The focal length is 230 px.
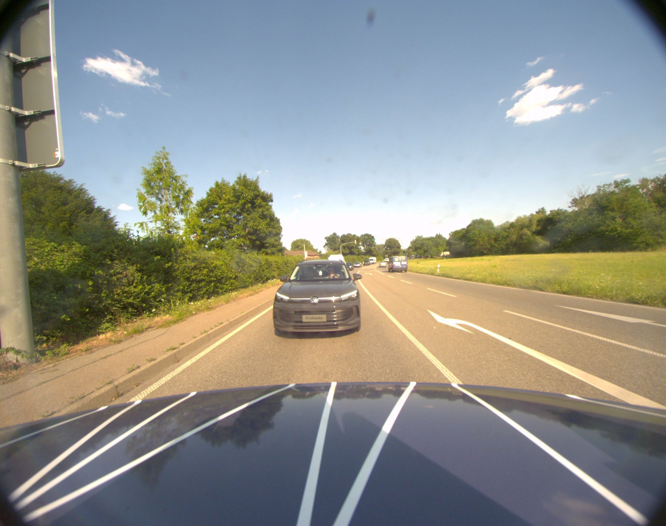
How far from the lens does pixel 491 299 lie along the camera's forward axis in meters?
9.13

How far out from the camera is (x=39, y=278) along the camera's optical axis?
4.19m

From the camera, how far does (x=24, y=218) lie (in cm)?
1040

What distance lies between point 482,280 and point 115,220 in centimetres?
2263

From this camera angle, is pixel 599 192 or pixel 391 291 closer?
pixel 391 291

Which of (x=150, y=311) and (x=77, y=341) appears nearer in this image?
(x=77, y=341)

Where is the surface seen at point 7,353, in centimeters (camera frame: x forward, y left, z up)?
(338, 472, -127)

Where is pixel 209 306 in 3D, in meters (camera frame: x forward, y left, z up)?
(8.55, 4.56, -1.48)

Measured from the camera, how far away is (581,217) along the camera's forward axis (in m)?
55.4

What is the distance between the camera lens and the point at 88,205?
12677 millimetres

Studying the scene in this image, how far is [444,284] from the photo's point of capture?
15.1 meters

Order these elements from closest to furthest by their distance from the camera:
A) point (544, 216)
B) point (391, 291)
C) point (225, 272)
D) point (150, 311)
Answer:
point (150, 311) → point (225, 272) → point (391, 291) → point (544, 216)

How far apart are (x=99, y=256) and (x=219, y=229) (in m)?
16.3

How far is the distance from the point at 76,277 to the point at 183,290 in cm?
297

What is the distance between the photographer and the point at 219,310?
8.18 m

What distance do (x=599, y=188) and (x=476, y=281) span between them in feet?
176

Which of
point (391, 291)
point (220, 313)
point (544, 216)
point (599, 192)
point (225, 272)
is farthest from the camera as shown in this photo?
point (544, 216)

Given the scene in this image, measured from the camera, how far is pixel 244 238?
25.2 m

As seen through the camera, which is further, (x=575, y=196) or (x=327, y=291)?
(x=575, y=196)

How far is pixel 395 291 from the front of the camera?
1242 cm

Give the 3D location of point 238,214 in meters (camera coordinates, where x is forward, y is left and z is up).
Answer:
(26.87, 11.06, 5.90)

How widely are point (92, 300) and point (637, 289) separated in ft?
53.3

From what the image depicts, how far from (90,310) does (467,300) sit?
11.2 m
